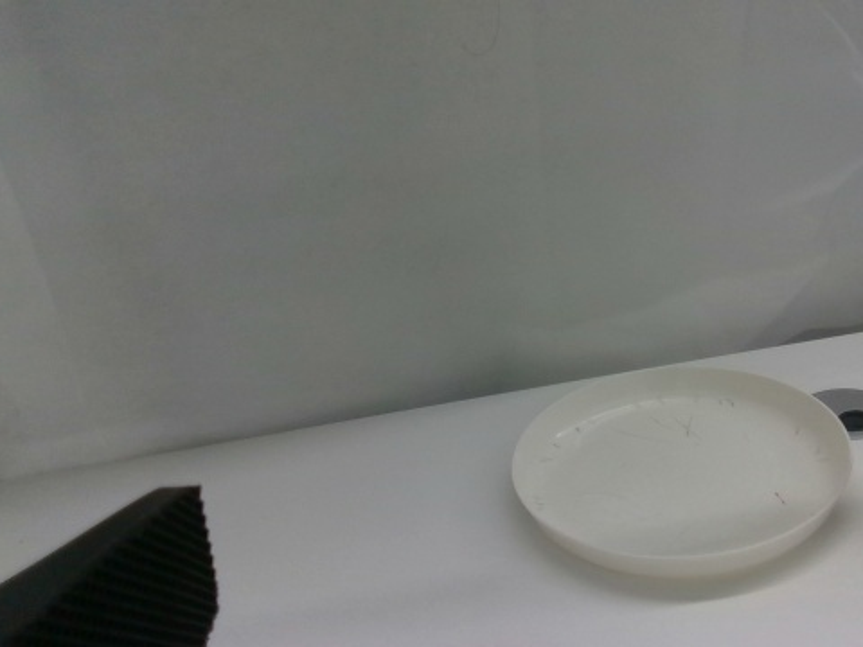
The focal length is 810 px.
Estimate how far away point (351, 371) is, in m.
0.589
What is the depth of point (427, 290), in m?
0.570
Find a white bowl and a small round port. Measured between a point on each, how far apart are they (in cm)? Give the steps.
White bowl: at (680, 462), depth ≈ 46.0 cm
Small round port: at (860, 412), depth ≈ 48.4 cm
Gap across the image ≈ 11.5 cm
Depth gap = 48.4 - 46.0 = 2.4 cm
Total distance = √(gap across the image² + depth gap²) = √(11.5² + 2.4²) = 11.7 cm
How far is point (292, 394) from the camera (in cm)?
59.0
